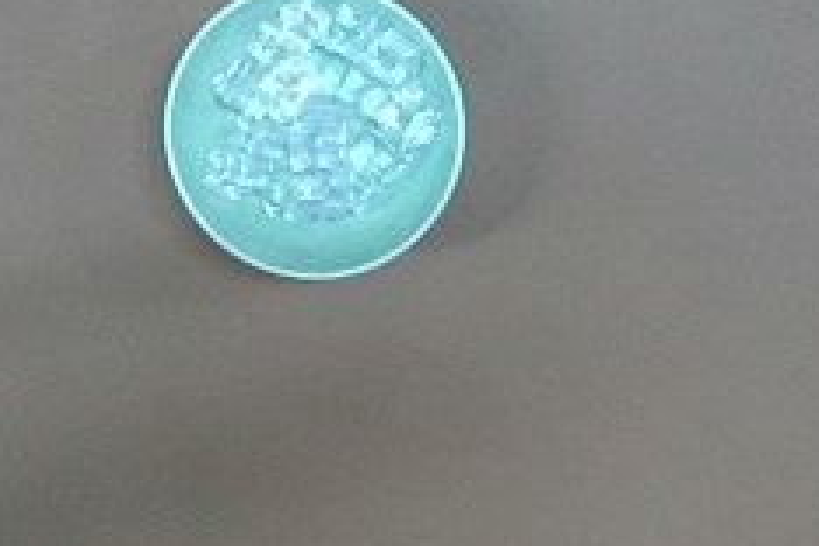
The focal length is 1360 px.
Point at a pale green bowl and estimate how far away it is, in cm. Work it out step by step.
Location: (323, 250)
Edge pixels: (166, 129), (463, 129)
Span in the image = 463 - 166 = 297 px
Physical span ≈ 13.4 cm
Distance from the camera = focal length * physical span / span in the image = 1360 * 13.4 / 297 = 61.4 cm
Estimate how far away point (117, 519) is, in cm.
67.8
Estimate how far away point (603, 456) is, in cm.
67.0
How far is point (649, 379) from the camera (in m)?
0.67
